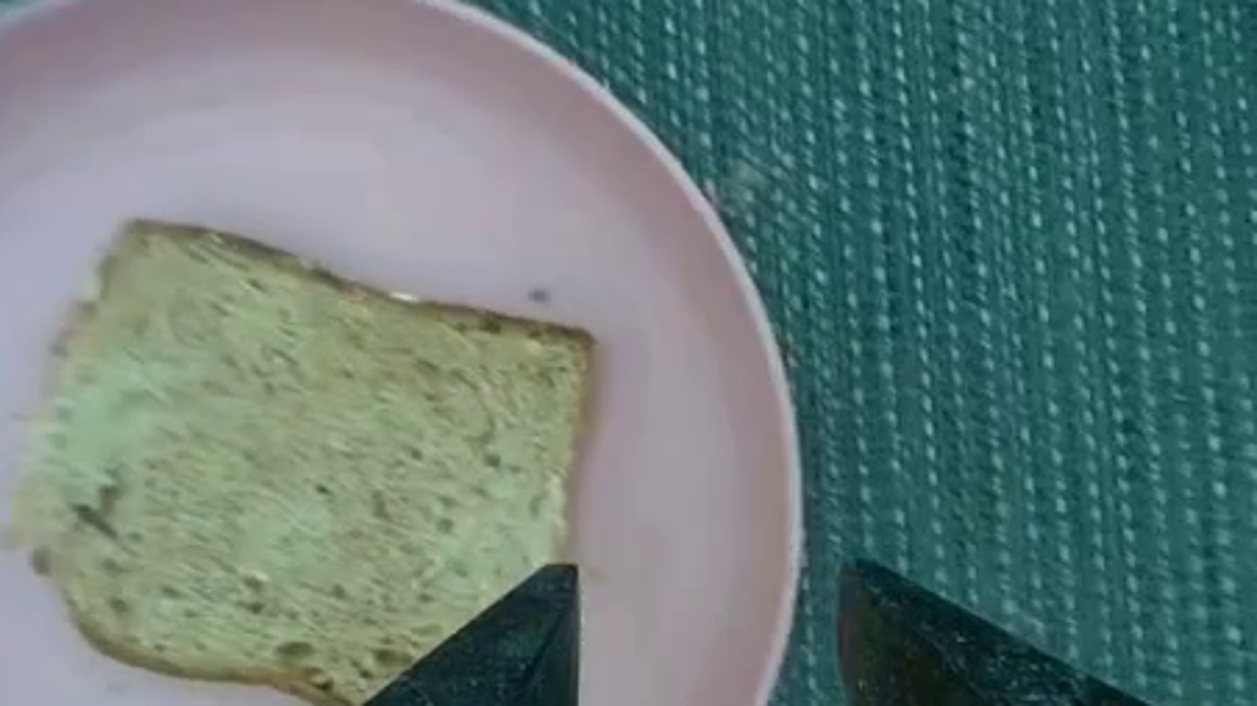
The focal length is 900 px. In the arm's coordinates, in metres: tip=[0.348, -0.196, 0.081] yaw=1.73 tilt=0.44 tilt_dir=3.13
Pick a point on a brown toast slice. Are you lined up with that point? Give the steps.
Brown toast slice: at (301, 473)
Where the gripper would land: (666, 578)
Offset right in the picture ~ -0.074 m
Offset up in the picture ~ 0.021 m
Picture right, in the arm's axes = (cos(yaw), sin(yaw)) = (cos(1.73), sin(1.73)) = (-0.159, 0.987)
Picture up, in the arm's axes = (-sin(yaw), cos(yaw)) = (-0.987, -0.159)
Move = offset right * picture right + offset up * picture up = -0.074 * (-0.159, 0.987) + 0.021 * (-0.987, -0.159) = (-0.009, -0.076) m
Target = tip + move = (0.348, -0.196) + (-0.009, -0.076) = (0.339, -0.272) m
Distance to move = sqrt((-0.009)**2 + (-0.076)**2) = 0.077 m
Lined up (within 0.02 m)? 0.077 >= 0.02, so no
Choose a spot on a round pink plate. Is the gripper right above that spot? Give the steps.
Round pink plate: at (691, 307)
Where the gripper would land: (666, 578)
Offset right in the picture ~ 0.006 m
Offset up in the picture ~ 0.054 m
Picture right, in the arm's axes = (cos(yaw), sin(yaw)) = (cos(1.73), sin(1.73)) = (-0.159, 0.987)
Picture up, in the arm's axes = (-sin(yaw), cos(yaw)) = (-0.987, -0.159)
Move = offset right * picture right + offset up * picture up = 0.006 * (-0.159, 0.987) + 0.054 * (-0.987, -0.159) = (-0.054, -0.003) m
Target = tip + move = (0.348, -0.196) + (-0.054, -0.003) = (0.294, -0.199) m
Distance to move = sqrt((-0.054)**2 + (-0.003)**2) = 0.054 m
Lined up (within 0.02 m)? 0.054 >= 0.02, so no
